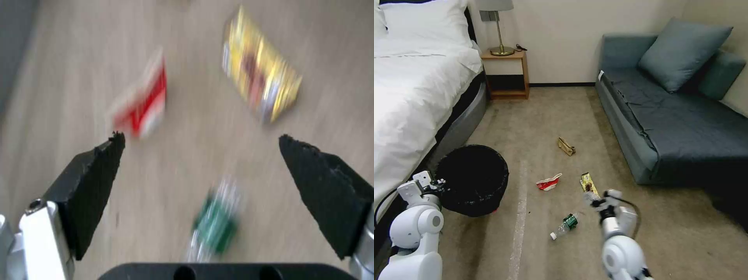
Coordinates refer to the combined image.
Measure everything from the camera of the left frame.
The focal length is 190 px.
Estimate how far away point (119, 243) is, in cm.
38.4
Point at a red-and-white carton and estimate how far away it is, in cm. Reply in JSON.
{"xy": [142, 103], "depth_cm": 44.3}
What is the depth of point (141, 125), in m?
0.44
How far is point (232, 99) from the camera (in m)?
0.37
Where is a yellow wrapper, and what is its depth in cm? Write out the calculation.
Position in the image: (259, 82)
Edges: (224, 30), (288, 107)
Size in the image = √((288 − 224)² + (107 − 30)²) = 100 px
Physical size ≈ 19.3 cm
Distance from the camera = focal length × physical size / size in the image = 190 × 19.3 / 100 = 36.7 cm
